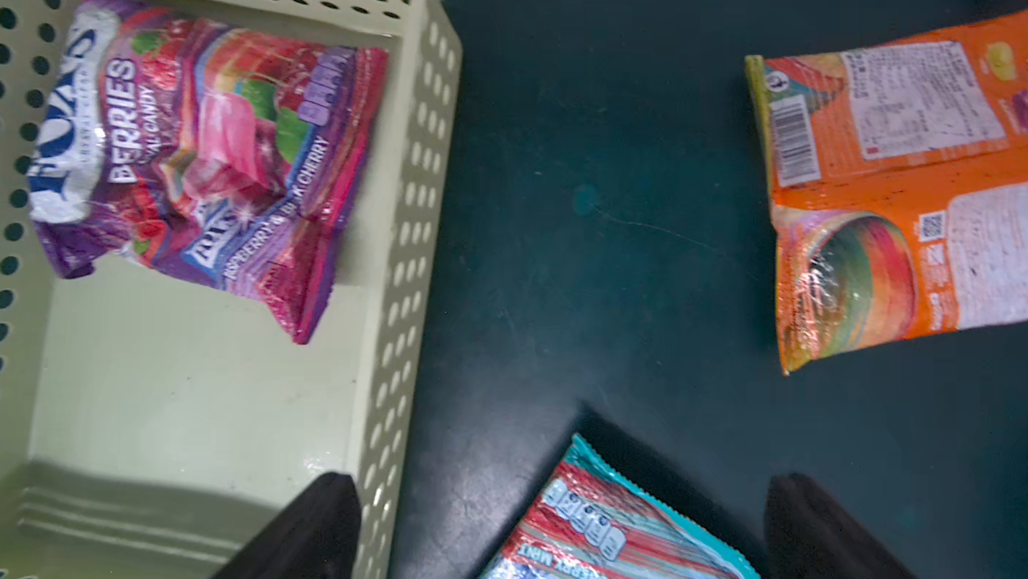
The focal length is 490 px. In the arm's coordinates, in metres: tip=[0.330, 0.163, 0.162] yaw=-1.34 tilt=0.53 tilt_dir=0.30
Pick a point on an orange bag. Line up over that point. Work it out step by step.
Orange bag: pixel (956, 212)
Where the gripper would land: (568, 354)
Offset right in the picture ≈ 0.174 m
Offset up in the picture ≈ 0.065 m
Picture right, in the arm's axes = (cos(yaw), sin(yaw)) = (cos(-1.34), sin(-1.34)) = (0.229, -0.973)
Picture up, in the arm's axes = (-sin(yaw), cos(yaw)) = (0.973, 0.229)
Move = offset right × picture right + offset up × picture up = 0.174 × (0.229, -0.973) + 0.065 × (0.973, 0.229) = (0.103, -0.154) m
New position = tip + move = (0.330, 0.163) + (0.103, -0.154) = (0.433, 0.009) m
Length of the move = √(0.103² + (-0.154)²) = 0.185 m
Already lined up (within 0.02 m)? 0.185 ≥ 0.02, so no
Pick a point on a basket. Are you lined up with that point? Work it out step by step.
Basket: pixel (82, 431)
Where the gripper would land: (568, 354)
Offset right in the picture ≈ -0.247 m
Offset up in the picture ≈ -0.037 m
Picture right, in the arm's axes = (cos(yaw), sin(yaw)) = (cos(-1.34), sin(-1.34)) = (0.229, -0.973)
Picture up, in the arm's axes = (-sin(yaw), cos(yaw)) = (0.973, 0.229)
Move = offset right × picture right + offset up × picture up = -0.247 × (0.229, -0.973) + (-0.037) × (0.973, 0.229) = (-0.093, 0.232) m
New position = tip + move = (0.330, 0.163) + (-0.093, 0.232) = (0.237, 0.395) m
Length of the move = √((-0.093)² + 0.232²) = 0.250 m
Lined up (within 0.02 m)? 0.250 ≥ 0.02, so no
